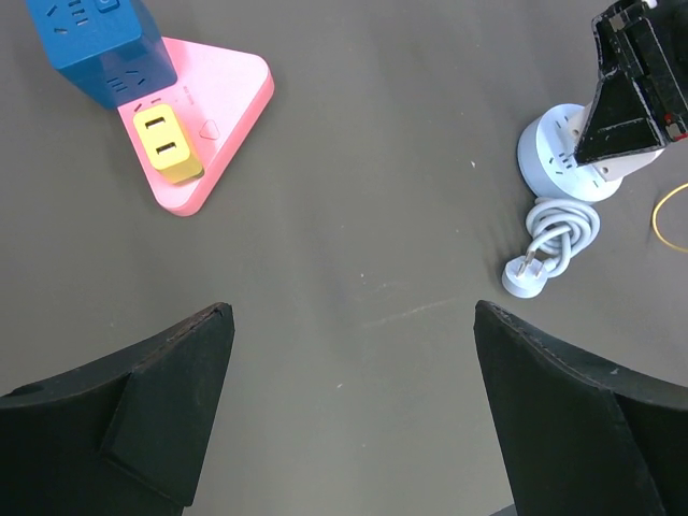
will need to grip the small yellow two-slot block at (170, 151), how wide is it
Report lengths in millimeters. 27
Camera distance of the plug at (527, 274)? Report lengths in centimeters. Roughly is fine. 37
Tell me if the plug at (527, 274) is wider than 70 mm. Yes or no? No
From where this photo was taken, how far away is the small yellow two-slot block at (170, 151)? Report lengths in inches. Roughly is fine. 10
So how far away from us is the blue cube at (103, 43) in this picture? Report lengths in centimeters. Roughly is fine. 25
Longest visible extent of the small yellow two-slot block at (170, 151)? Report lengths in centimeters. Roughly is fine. 5
